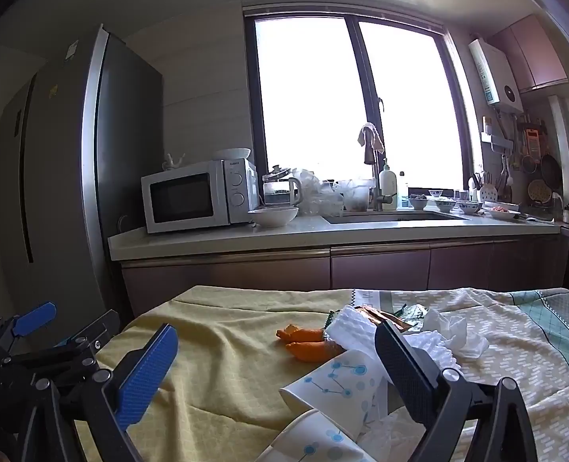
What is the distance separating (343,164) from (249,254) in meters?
0.873

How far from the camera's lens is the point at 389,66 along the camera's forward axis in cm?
120.7

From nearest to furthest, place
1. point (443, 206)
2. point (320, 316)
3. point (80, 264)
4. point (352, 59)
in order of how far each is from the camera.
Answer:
1. point (320, 316)
2. point (80, 264)
3. point (443, 206)
4. point (352, 59)

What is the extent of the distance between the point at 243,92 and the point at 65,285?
48.82 inches

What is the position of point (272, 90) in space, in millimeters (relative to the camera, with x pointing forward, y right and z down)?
(1261, -61, -833)

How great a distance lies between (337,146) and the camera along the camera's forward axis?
4.263 ft

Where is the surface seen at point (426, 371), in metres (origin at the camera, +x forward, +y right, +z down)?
(0.061, 0.048, 0.045)

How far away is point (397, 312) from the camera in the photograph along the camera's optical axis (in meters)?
0.325

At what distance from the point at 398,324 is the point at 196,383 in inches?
10.73

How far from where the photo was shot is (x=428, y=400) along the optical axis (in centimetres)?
5.2

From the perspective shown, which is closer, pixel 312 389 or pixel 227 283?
pixel 312 389

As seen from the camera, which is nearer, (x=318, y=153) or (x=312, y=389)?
(x=312, y=389)

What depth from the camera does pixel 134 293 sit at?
72.9 cm

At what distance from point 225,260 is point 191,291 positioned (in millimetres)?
200

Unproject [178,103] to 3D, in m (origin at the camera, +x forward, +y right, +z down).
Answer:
(1.148, -0.582, -0.738)

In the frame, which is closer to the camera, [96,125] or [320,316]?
[320,316]

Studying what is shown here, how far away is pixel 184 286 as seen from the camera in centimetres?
71.6

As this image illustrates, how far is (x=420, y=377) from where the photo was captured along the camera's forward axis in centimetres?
6.0

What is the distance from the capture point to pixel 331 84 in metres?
1.243

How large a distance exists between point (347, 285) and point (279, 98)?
111.5 centimetres

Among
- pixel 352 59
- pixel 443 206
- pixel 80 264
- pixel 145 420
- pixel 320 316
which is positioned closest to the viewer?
pixel 145 420

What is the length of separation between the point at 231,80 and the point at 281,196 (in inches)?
28.60

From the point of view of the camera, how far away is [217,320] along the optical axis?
1.248 ft
